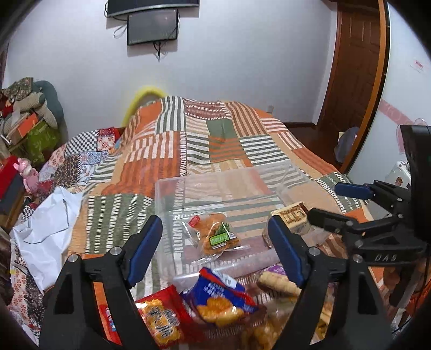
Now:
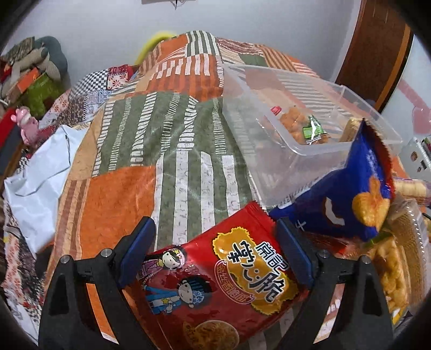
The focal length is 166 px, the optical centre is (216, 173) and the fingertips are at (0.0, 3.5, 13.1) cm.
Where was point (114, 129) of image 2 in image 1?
[96, 221]
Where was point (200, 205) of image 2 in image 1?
[145, 282]
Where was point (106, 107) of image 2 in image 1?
[89, 201]
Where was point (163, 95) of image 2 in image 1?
[125, 198]
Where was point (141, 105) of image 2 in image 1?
[111, 205]
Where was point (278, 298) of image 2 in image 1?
[167, 337]
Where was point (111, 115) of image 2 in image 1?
[93, 209]
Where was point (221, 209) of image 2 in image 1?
[156, 286]
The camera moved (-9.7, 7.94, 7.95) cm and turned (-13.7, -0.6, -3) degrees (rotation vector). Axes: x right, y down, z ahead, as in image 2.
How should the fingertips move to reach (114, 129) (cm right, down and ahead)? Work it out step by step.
In image 1: (96, 221)
Lens distortion: too large to triangulate
Estimated depth ≈ 18.7 cm
Right of the camera ≈ -13.6 cm
Down from the camera ≈ -6.0 cm
Offset = (right, down, depth) - fingertips = (-13.6, -6.0, 18.7) - (0.0, 3.5, 13.1) = (-13.6, -9.5, 5.6) cm
Is that point where the fingertips would close? no
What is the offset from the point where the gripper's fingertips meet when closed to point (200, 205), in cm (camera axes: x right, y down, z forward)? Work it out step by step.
In image 1: (145, 282)
Lens distortion: too large to triangulate
Estimated depth ≈ 14.2 cm
Right of the camera = (x - centre x) · depth / focal length = (200 - 216) · 14.2 / 166 = -1.4 cm
Down from the camera = (y - centre y) · depth / focal length = (205 - 173) · 14.2 / 166 = 2.7 cm
Offset = (right, down, depth) - fingertips = (-1.4, 2.7, 14.2) - (0.0, 3.5, 13.1) = (-1.4, -0.8, 1.1) cm
Is that point where the fingertips would close? maybe
